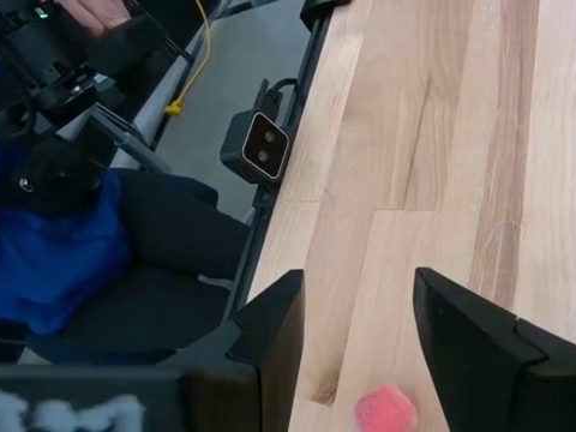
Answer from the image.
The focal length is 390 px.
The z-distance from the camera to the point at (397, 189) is 26.9 cm.
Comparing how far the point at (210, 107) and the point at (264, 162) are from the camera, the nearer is the point at (264, 162).
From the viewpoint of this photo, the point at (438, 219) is 24.3 cm away.
